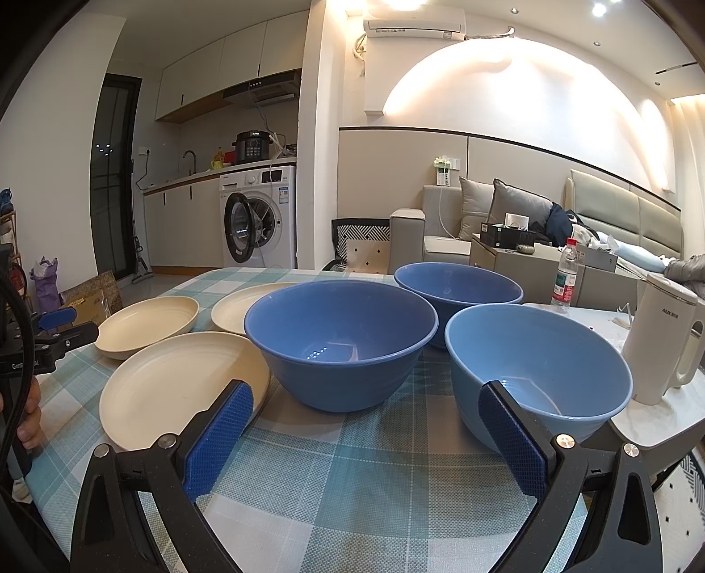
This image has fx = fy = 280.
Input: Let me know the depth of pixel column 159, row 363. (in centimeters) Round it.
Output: 26 cm or so.
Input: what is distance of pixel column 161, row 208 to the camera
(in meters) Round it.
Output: I'd estimate 2.08 m.
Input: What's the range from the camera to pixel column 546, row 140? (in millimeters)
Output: Pixel column 546, row 140 sits about 1615 mm away.
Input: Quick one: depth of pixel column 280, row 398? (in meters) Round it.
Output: Roughly 0.24 m from the viewpoint.
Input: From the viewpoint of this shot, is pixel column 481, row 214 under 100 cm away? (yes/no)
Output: no
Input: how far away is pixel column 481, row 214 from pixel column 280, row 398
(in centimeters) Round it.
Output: The distance is about 179 cm.
